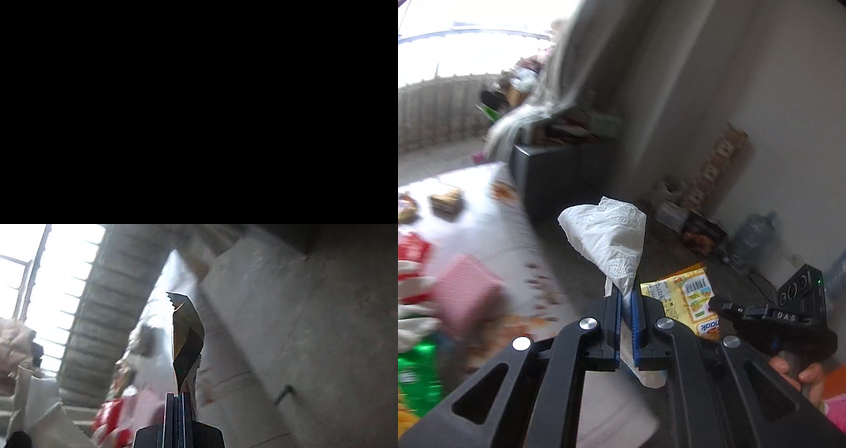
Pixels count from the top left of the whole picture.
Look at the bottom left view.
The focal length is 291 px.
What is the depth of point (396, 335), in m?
0.542
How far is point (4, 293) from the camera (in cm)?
208.0
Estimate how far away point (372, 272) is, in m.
0.643
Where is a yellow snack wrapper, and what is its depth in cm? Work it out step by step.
Location: (185, 339)
Edge pixels: (172, 342), (203, 340)
Apparent size = √((203 − 172)² + (342 − 340)²) = 31 px
True size ≈ 1.4 cm
Depth = focal length × true size ÷ apparent size = 291 × 1.4 ÷ 31 = 13.1 cm
